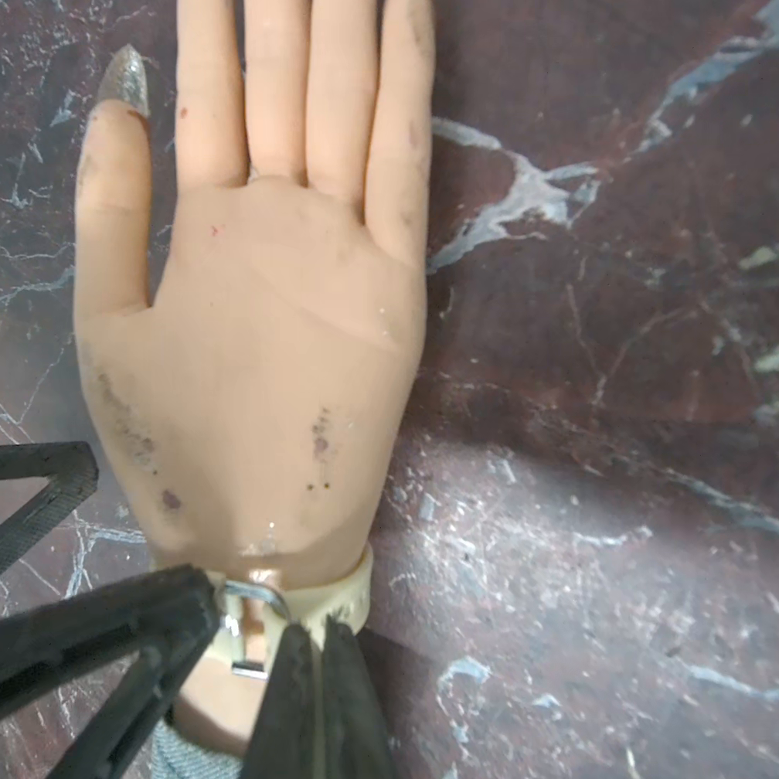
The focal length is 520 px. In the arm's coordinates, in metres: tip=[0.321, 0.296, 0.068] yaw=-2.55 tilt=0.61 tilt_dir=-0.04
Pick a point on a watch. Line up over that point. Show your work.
Watch: pixel (345, 593)
Going straight down, the gripper lands at: (416, 527)
Gap right in the image ~ -0.006 m
Gap up in the image ~ -0.004 m
Image right, in the arm's axes = (cos(yaw), sin(yaw)) = (cos(-2.55), sin(-2.55)) = (-0.830, -0.558)
Image up, in the arm's axes = (-sin(yaw), cos(yaw)) = (0.558, -0.830)
Move = gap right * image right + gap up * image up = -0.006 * (-0.830, -0.558) + (-0.004) * (0.558, -0.830) = (0.003, 0.007) m
Goal = tip + move = (0.321, 0.296) + (0.003, 0.007) = (0.324, 0.303) m
Length of the move = sqrt(0.003**2 + 0.007**2) = 0.008 m
Lined up before moving (within 0.02 m)? 0.008 < 0.02, so yes
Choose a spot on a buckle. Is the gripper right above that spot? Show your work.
Buckle: pixel (255, 596)
Going straight down, the gripper lands at: (416, 527)
Gap right in the image ~ -0.021 m
Gap up in the image ~ -0.003 m
Image right, in the arm's axes = (cos(yaw), sin(yaw)) = (cos(-2.55), sin(-2.55)) = (-0.830, -0.558)
Image up, in the arm's axes = (-sin(yaw), cos(yaw)) = (0.558, -0.830)
Move = gap right * image right + gap up * image up = -0.021 * (-0.830, -0.558) + (-0.003) * (0.558, -0.830) = (0.016, 0.014) m
Goal = tip + move = (0.321, 0.296) + (0.016, 0.014) = (0.337, 0.310) m
Length of the move = sqrt(0.016**2 + 0.014**2) = 0.021 m
Lined up (within 0.02 m)? 0.021 >= 0.02, so no
